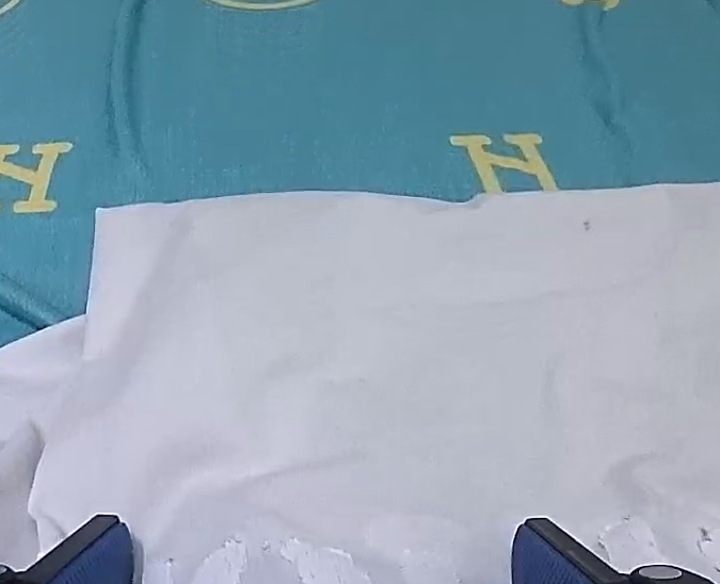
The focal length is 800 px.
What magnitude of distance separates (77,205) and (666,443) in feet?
0.741

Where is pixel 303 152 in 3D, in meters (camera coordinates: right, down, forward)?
(-0.023, -0.057, 0.324)

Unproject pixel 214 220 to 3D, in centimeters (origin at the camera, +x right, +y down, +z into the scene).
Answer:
(-4.4, -2.2, 24.3)

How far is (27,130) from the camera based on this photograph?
1.080ft

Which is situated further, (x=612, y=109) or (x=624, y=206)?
(x=612, y=109)

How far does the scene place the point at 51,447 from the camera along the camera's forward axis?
0.174 meters

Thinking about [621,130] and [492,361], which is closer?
[492,361]

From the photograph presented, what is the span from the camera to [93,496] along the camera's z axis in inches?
6.40

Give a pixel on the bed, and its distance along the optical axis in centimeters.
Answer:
(371, 71), 37.7 centimeters

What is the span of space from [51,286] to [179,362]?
0.091 metres

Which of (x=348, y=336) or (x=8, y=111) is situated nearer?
(x=348, y=336)

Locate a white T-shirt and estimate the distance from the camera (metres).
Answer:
(489, 370), 0.212 metres

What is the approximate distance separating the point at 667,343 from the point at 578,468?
58mm

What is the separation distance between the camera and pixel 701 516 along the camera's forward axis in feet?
0.595

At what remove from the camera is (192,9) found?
1.363 ft

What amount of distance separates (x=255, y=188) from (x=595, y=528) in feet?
0.613

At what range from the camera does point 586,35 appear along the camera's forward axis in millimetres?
431

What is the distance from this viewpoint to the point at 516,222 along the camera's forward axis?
259mm

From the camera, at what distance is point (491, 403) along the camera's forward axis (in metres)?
0.204
